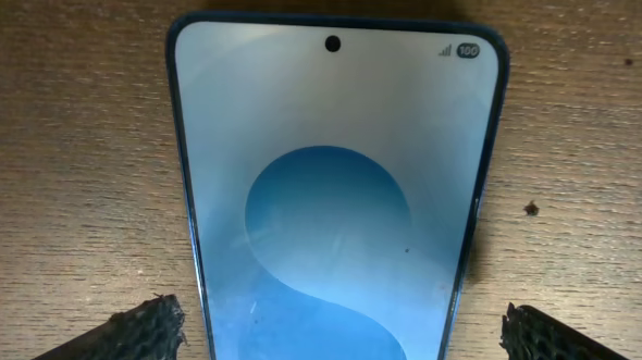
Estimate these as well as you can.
What left/right and up/down correction puts the phone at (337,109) dead ahead of the jaws, in centimetres?
0.2 centimeters left / 5.4 centimeters up.
